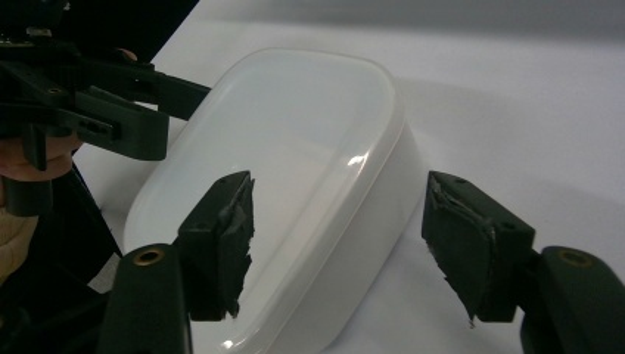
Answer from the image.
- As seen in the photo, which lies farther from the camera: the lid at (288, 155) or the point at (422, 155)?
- the point at (422, 155)
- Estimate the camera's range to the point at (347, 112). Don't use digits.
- one hundred seventeen millimetres
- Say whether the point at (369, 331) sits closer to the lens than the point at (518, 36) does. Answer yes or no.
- yes
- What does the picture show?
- A close-up view past dark gripper jaws shows a white lidded container on a white surface, with another dark gripper at the left.
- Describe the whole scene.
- A white rectangular container with rounded corners and a translucent white lid sits on a white surface. Two dark gripper jaws with worn, ragged inner pads reach in from the bottom of the view. At the left edge, another dark mechanical gripper is near the container, with part of a person's hand visible behind it.
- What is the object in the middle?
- It is a white container with a lid.
